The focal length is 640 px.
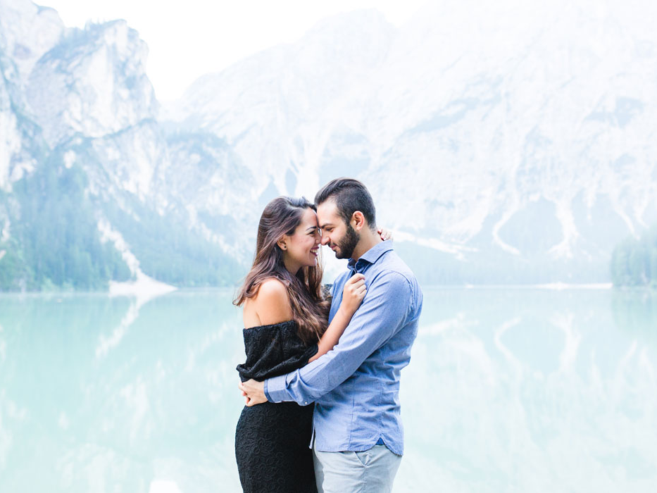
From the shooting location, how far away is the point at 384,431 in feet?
7.73

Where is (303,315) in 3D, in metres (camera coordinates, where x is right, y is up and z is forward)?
(-0.10, -0.28, 2.60)

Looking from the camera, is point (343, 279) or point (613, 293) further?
point (613, 293)

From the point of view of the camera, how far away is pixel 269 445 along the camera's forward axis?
2.55m

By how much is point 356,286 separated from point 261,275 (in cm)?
45

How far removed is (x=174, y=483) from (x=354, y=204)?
16.0ft

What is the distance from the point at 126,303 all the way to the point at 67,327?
70.9 ft

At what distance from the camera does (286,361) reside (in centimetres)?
249

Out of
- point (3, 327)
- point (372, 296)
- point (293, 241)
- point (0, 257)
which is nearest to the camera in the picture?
point (372, 296)

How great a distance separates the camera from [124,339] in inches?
699

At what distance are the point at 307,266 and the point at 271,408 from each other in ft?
2.17

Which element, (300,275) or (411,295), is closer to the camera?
(411,295)

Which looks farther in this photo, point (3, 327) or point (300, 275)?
point (3, 327)

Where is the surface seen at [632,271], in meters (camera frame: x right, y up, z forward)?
(31.31, -2.57, 66.28)

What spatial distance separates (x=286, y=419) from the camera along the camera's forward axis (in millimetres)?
2560

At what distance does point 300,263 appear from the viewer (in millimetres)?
2826

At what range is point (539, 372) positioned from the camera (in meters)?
13.3

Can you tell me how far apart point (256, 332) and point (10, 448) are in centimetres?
583

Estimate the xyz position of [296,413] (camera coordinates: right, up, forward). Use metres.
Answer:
(-0.13, -0.67, 2.59)

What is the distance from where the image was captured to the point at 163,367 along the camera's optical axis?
1318cm

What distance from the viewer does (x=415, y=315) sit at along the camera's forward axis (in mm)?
2468

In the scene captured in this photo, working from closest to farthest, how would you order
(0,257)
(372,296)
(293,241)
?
(372,296) → (293,241) → (0,257)

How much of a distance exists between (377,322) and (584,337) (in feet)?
61.8
